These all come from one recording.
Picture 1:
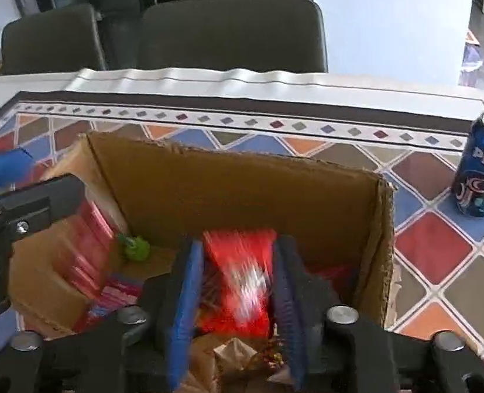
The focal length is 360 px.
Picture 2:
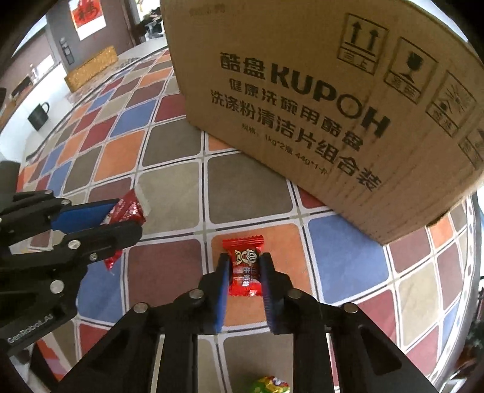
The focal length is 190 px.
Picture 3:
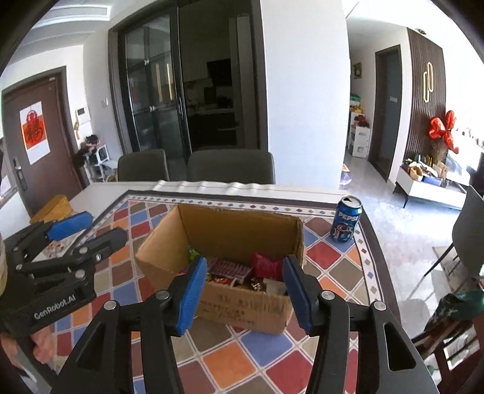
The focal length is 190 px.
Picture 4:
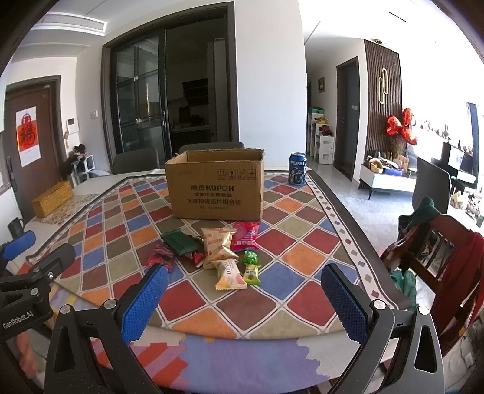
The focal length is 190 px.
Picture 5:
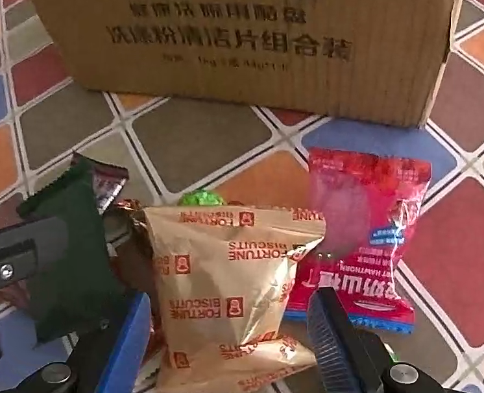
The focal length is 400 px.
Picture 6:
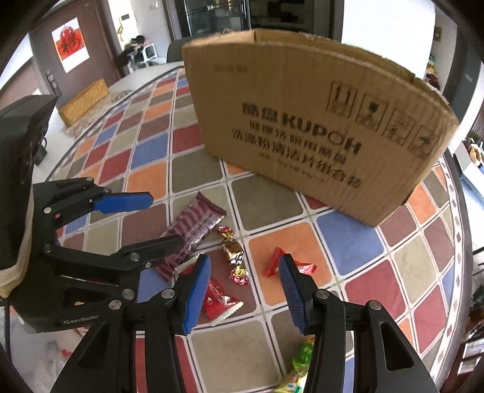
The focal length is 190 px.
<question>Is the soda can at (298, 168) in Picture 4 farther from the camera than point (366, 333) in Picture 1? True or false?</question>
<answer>True.</answer>
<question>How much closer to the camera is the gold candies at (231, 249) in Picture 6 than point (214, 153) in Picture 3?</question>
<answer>22.9 inches.</answer>
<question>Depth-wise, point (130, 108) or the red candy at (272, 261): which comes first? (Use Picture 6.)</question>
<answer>The red candy at (272, 261).</answer>
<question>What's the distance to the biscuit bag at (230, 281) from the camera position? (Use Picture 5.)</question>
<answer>5.3 inches.</answer>
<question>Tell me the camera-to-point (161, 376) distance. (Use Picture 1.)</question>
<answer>2.6 inches.</answer>
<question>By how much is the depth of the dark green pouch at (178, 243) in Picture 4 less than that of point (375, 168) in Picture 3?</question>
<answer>88.0 inches.</answer>
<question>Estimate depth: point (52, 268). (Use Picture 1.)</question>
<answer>9.9 inches.</answer>
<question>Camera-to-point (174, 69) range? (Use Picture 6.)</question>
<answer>21.6 inches.</answer>
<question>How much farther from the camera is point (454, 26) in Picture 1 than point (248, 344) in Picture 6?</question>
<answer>36.1 inches.</answer>
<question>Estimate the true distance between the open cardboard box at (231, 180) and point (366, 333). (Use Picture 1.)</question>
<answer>7.1 inches.</answer>
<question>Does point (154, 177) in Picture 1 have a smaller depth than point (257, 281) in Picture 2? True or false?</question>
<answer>False.</answer>
